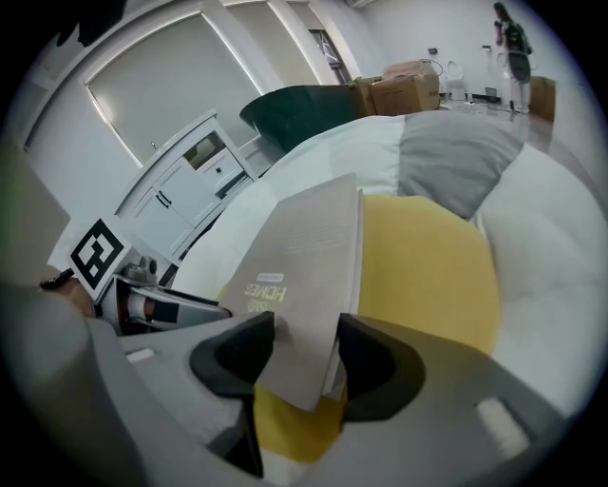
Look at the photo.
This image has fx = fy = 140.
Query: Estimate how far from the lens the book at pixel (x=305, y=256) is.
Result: 12.7 cm
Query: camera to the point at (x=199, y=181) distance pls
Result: 82.8 cm
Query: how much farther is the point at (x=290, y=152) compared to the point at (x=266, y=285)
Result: 34.1 cm
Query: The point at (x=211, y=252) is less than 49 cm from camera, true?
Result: Yes
